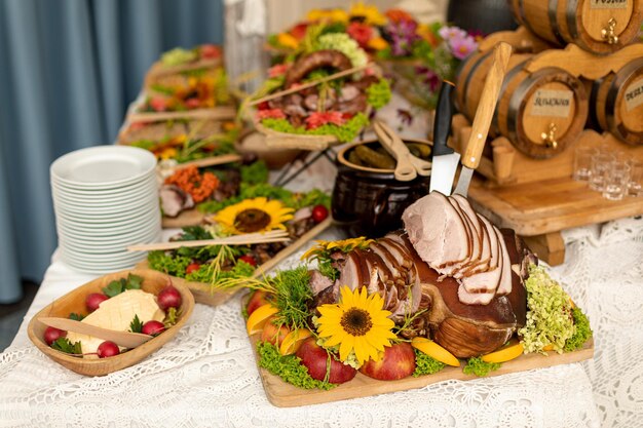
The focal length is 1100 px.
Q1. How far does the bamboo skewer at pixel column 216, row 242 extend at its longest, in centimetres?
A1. ~26 cm

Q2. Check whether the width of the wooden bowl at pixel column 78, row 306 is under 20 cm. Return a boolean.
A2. True

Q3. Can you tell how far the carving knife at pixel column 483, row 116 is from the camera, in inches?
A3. ~63 in

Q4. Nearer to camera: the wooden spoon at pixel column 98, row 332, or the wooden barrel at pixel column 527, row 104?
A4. The wooden spoon

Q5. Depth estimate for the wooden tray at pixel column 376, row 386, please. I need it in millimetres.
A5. ~1508 mm

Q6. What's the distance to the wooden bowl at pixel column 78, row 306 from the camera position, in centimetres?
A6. ~166 cm

